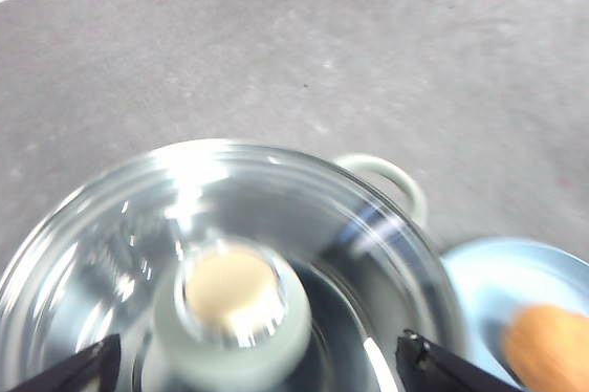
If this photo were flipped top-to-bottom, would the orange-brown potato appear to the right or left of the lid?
right

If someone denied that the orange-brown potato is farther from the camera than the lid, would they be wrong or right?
wrong

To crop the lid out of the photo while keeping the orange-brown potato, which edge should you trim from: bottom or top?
top

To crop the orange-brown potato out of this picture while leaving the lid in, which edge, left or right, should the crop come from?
right

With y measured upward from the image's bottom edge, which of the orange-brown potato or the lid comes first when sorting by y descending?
the lid

